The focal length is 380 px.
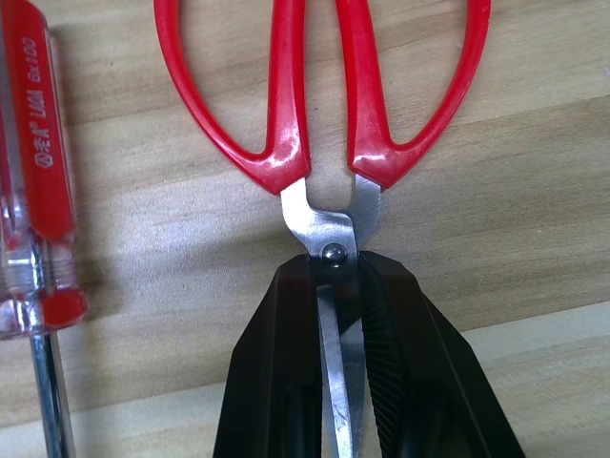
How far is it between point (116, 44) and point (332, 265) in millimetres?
89

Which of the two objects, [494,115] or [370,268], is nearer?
[370,268]

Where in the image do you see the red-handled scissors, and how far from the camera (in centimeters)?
(285, 114), 9.9 centimeters

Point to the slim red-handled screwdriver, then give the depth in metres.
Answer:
(37, 153), 0.096 metres

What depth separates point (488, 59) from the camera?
0.109 meters

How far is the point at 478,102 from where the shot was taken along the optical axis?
0.109 metres

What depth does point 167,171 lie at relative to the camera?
0.108 metres

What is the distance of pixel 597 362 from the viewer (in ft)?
0.369

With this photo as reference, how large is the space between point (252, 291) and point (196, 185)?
0.113 feet

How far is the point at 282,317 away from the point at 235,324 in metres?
0.043

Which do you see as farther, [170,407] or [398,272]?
[170,407]

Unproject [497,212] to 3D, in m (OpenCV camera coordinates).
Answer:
(0.056, -0.005, 0.110)

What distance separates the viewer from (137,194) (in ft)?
0.355

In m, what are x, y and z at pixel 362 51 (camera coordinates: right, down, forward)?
(0.015, -0.048, 0.100)

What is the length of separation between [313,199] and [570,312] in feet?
0.277

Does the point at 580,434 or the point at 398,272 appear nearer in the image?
the point at 398,272

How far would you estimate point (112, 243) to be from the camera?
0.108 metres

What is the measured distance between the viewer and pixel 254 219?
108mm

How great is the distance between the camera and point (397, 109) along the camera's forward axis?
108 millimetres
